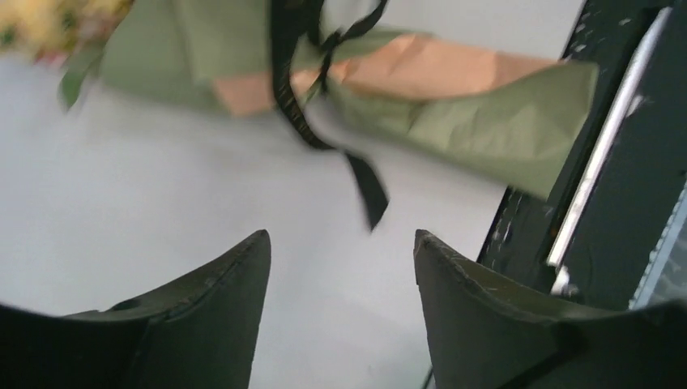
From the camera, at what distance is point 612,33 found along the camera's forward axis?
0.29m

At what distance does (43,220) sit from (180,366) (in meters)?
0.49

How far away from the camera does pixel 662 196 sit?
280 mm

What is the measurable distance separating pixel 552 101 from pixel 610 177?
0.09 m

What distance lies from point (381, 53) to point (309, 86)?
70 millimetres

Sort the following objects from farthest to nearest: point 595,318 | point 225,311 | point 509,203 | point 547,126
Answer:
point 509,203
point 547,126
point 225,311
point 595,318

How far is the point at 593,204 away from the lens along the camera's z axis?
292mm

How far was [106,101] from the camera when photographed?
40.2cm

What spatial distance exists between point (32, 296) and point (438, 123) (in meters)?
0.51

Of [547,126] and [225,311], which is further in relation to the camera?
[547,126]

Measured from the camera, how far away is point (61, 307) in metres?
0.41

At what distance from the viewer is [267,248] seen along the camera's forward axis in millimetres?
143

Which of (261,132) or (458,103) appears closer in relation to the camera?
(458,103)

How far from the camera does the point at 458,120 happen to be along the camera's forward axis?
0.28m

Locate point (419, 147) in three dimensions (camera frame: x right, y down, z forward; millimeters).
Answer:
(63, -42, 296)

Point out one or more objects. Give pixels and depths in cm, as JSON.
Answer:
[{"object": "ribbon", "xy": [364, 178], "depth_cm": 33.6}]

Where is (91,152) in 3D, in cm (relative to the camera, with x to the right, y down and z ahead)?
(-29.8, -5.1, 40.6)

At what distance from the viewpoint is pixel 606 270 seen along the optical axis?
28.7cm
